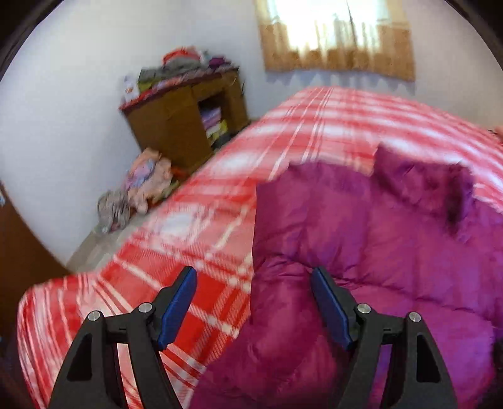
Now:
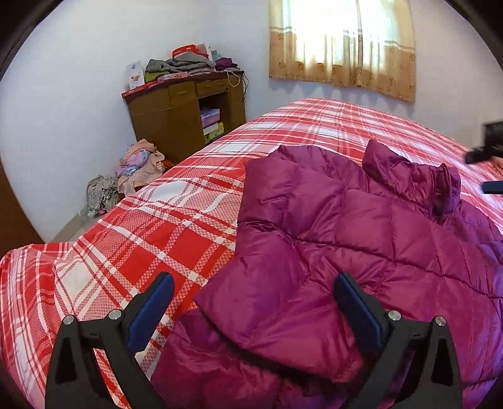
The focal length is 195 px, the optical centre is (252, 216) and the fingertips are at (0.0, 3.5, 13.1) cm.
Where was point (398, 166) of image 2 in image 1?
[410, 173]
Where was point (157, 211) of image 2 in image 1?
[169, 252]
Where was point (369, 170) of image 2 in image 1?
[381, 180]
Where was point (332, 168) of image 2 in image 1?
[344, 185]
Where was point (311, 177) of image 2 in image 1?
[325, 200]
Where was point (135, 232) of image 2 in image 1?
[150, 273]
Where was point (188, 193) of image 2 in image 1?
[196, 227]
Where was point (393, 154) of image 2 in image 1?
[404, 158]
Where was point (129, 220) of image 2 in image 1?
[143, 259]
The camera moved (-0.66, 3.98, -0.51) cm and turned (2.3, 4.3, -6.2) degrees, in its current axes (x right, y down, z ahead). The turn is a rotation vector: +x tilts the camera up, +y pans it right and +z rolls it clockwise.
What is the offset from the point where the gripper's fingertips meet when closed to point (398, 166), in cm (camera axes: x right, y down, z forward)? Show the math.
In image 1: (410, 173)
Lens distortion: too large to triangulate
Estimated depth ≈ 19.5 cm
Right of the camera ≈ 19.0 cm
Down from the camera ≈ -6.6 cm
From the fingertips = (right, down, depth) - fingertips = (19.0, -6.6, 19.5) - (0.0, 3.5, 13.1) = (19.0, -10.1, 6.4) cm
Between the fingers? no
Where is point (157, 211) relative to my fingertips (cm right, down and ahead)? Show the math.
In image 1: (169, 252)
Lens distortion: small
With the camera's turn undone = (169, 252) rotated by (-2.3, -4.3, 6.2) degrees = (146, 251)
Parallax in y = 251 - 211 = 40 px
Pixels from centre = 251 - 216 = 35 px
Depth = (focal length × move down - pixels from centre × move ahead) / parallax = (195 × 3.98 - 35 × (-0.51)) / 40 = (776.1 - (-17.85)) / 40 = 793.95 / 40 = 19.8 cm
Right of the camera ≈ -10.6 cm
Down from the camera ≈ -0.5 cm
From the fingertips = (right, down, depth) - fingertips = (-10.6, -0.5, 19.8) - (0.0, 3.5, 13.1) = (-10.6, -4.0, 6.7) cm
Between the fingers? no
